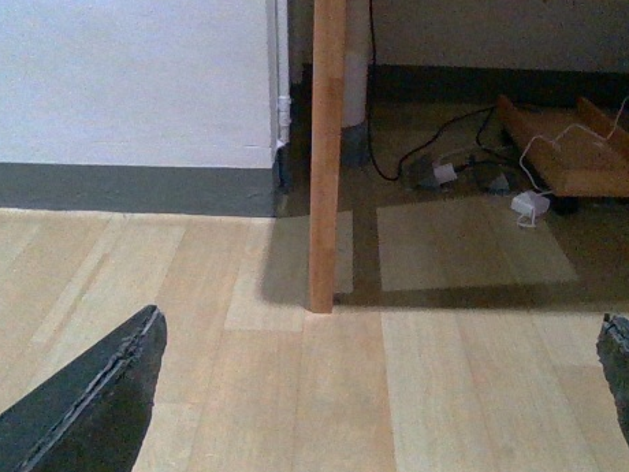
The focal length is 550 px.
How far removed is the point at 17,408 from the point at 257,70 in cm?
85.3

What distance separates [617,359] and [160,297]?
2.917ft

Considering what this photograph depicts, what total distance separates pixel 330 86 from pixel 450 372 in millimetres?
438

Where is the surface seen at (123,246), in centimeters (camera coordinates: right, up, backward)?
(-35.8, -2.0, -103.8)

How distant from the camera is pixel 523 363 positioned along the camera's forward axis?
796 mm

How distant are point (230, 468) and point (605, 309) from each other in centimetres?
65.1

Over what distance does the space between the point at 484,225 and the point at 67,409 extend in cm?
110.7

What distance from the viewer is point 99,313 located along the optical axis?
0.89m

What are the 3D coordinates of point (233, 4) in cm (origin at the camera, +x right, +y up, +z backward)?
(-12.9, 36.7, -85.6)

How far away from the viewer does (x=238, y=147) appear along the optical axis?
88.0cm

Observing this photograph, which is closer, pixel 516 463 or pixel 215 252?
pixel 516 463

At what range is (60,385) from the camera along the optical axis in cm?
7.9

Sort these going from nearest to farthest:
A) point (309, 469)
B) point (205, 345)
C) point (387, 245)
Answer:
point (309, 469)
point (205, 345)
point (387, 245)

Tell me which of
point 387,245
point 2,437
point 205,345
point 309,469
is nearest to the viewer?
point 2,437

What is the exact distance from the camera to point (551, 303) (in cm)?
91.1

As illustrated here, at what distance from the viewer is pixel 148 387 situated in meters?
0.09

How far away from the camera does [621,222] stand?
1.12 meters

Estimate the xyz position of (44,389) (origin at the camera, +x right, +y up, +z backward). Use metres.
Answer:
(-0.037, -0.021, -0.076)

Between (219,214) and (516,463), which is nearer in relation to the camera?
(516,463)

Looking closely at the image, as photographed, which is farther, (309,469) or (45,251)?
(45,251)

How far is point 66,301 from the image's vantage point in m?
0.91

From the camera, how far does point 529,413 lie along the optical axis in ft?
2.35

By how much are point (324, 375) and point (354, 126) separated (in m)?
0.56
